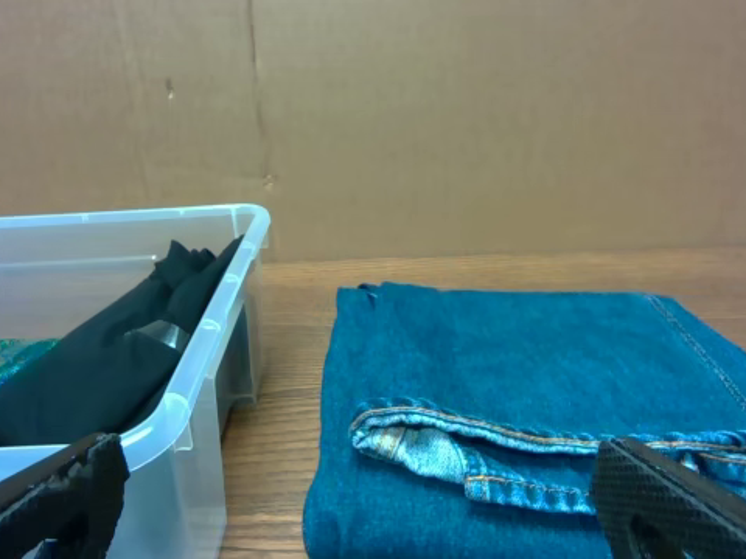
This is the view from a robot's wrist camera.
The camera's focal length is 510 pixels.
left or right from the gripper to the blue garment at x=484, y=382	Right.
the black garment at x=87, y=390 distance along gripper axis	159mm.
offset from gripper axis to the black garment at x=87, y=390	Left: 154mm / down: 105mm.
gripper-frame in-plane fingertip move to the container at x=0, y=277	Left: 304mm / down: 104mm.
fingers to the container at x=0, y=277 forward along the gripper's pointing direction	311mm.
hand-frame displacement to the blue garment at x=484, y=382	Right: 82mm / down: 129mm / forward: 201mm.
